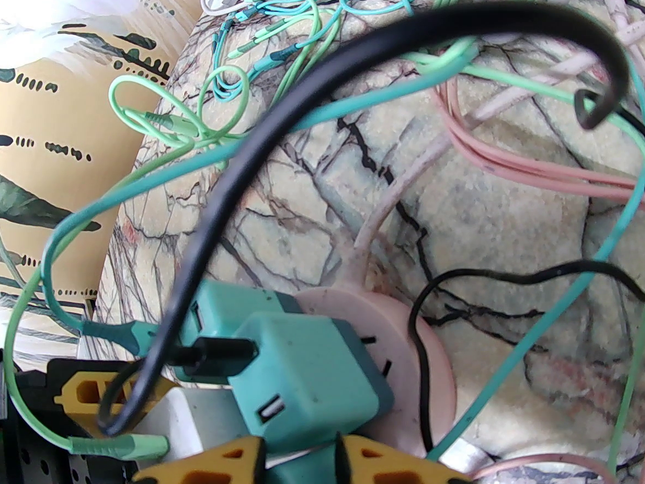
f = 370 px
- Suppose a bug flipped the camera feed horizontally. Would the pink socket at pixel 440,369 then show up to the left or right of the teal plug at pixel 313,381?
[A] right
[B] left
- [B] left
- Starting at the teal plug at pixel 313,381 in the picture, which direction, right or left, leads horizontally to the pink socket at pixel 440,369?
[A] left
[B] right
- [B] right
